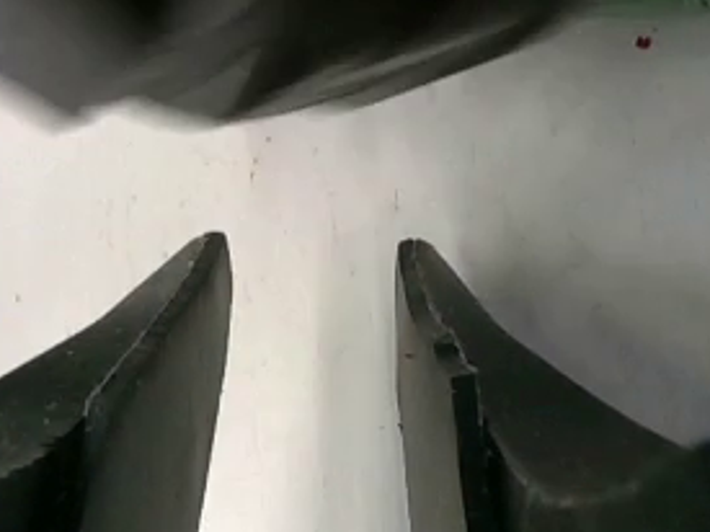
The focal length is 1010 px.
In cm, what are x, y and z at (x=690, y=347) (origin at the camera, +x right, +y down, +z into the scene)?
(4.5, 1.1, 13.9)

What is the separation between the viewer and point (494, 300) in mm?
166

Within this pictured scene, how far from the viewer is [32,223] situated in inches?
12.09

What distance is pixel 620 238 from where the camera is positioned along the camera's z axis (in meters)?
0.15

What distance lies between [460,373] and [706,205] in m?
0.06

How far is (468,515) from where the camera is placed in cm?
7.4

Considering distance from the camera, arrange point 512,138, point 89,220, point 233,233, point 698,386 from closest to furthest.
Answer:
point 698,386, point 512,138, point 233,233, point 89,220

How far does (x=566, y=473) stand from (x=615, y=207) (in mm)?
87

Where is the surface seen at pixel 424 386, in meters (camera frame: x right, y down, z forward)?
(0.007, 0.012, 0.109)

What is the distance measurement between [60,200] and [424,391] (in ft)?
0.68

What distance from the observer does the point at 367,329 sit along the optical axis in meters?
0.19

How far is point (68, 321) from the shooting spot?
10.96 inches

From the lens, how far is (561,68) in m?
0.16

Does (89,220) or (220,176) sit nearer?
(220,176)

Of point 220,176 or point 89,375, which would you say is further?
point 220,176

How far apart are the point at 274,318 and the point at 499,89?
2.74 inches

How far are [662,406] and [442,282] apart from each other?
3.9 centimetres

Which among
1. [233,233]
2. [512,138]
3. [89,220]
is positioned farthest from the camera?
[89,220]

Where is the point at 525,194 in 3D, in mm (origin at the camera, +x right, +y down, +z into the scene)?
(27, -12, 163)

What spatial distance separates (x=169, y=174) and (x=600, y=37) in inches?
4.96

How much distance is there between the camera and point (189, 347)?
0.12 m

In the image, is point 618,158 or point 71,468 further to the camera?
point 618,158

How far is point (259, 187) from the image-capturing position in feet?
0.72
